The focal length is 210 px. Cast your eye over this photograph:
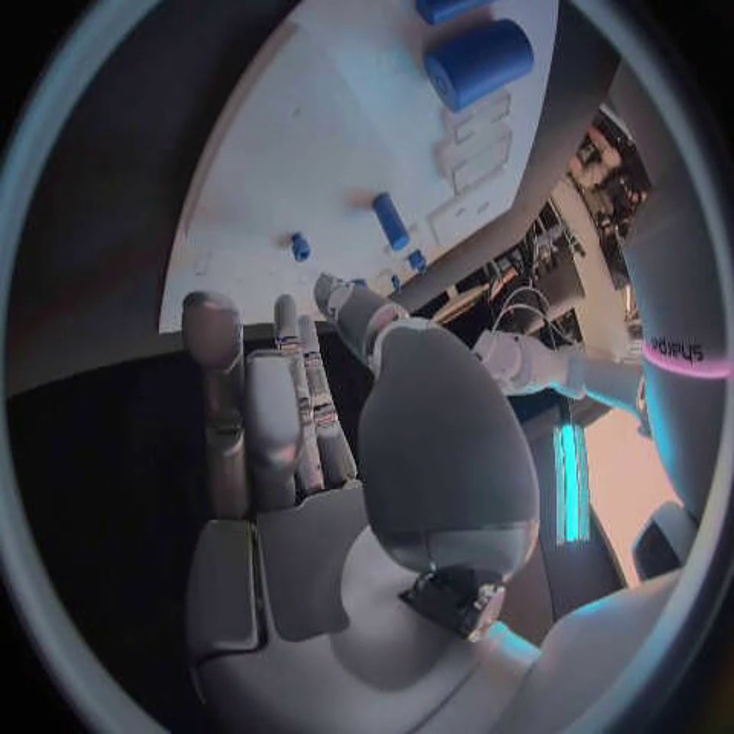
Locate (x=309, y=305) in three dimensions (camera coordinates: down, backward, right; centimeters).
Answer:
(-7.1, -28.8, -7.5)

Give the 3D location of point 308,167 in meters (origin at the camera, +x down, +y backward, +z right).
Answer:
(-0.102, -0.106, -0.034)

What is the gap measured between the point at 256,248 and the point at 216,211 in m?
0.048

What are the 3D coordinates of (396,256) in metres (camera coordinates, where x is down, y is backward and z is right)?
(-0.126, -0.277, 0.050)

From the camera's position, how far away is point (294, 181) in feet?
0.362

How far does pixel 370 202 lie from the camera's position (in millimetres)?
163

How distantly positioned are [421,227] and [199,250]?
242 mm

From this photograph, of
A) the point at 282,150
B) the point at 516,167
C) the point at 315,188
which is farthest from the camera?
the point at 516,167

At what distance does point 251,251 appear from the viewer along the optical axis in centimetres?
14.2

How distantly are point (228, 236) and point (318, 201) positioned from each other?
70 mm

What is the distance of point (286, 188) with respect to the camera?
0.368 feet

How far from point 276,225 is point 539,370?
0.474 meters

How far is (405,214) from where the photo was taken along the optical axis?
20.1cm

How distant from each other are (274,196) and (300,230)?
1.61 inches

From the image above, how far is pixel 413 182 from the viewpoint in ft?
0.526

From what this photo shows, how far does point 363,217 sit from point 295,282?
0.307 ft

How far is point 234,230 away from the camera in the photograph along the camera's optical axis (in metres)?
0.116

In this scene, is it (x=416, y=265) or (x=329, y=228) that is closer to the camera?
(x=329, y=228)

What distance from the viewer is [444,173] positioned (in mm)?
160

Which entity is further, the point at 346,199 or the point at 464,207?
the point at 464,207

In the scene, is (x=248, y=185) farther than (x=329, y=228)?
No

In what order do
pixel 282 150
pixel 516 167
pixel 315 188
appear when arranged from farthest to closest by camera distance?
1. pixel 516 167
2. pixel 315 188
3. pixel 282 150

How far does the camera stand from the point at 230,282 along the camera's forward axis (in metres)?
0.156
